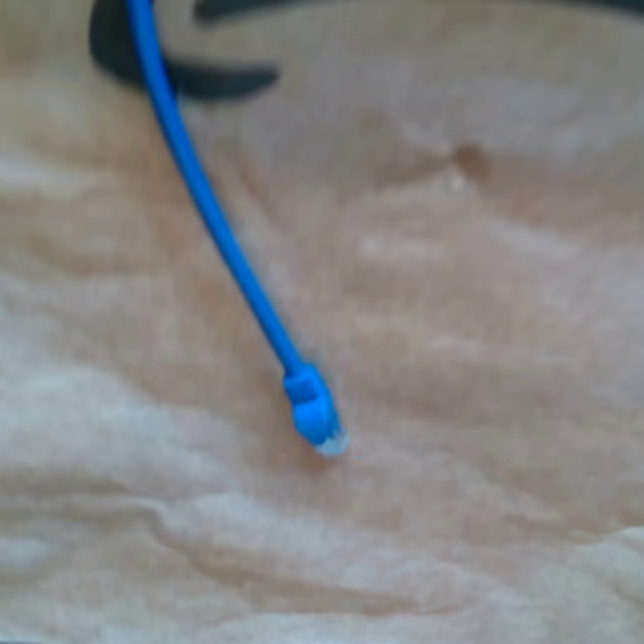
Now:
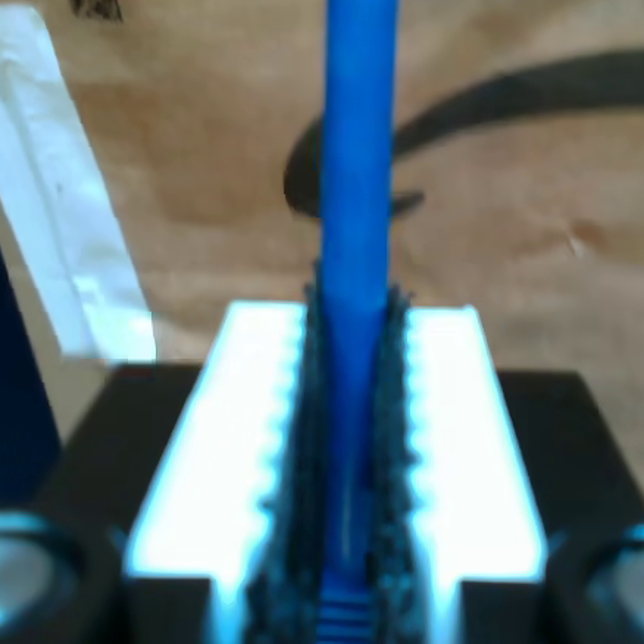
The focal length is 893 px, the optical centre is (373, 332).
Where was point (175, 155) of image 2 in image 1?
out of view
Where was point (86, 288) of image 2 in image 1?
out of view
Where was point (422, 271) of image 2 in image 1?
[259, 189]
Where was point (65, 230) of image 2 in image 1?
out of view
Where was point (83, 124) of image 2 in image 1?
out of view
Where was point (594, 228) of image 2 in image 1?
[481, 154]
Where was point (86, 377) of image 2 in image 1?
out of view
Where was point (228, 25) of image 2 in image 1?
out of view
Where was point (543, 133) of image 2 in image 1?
[439, 11]
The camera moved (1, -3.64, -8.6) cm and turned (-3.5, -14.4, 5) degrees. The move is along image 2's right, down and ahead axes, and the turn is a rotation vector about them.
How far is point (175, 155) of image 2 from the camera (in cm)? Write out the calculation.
Same point in image 1: out of view, so can't triangulate
Depth: about 33.9 cm
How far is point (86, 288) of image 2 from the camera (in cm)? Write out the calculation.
Same point in image 1: out of view, so can't triangulate
Depth: about 38.7 cm
